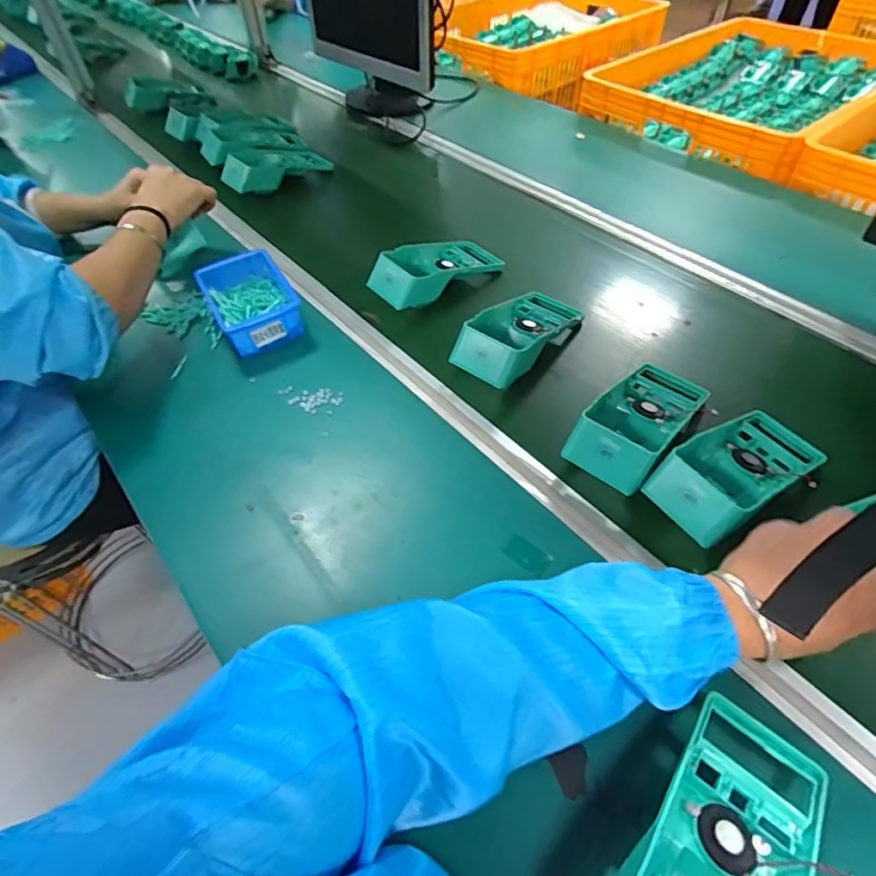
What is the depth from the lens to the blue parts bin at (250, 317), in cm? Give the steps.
Opposite edges: (233, 256), (274, 346)
True size across the view ≈ 12.9 cm
Size in the image = √((274 − 233)² + (346 − 256)²) = 99 px
Focal length ≈ 520 px
Distance = focal length × true size ÷ size in the image = 520 × 12.9 ÷ 99 = 67.8 cm
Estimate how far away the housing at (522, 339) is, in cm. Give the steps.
Opposite edges: (466, 372), (553, 298)
True size across the view ≈ 14.0 cm
Size in the image = √((553 − 466)² + (372 − 298)²) = 114 px
Distance = focal length × true size ÷ size in the image = 520 × 14.0 ÷ 114 = 63.9 cm
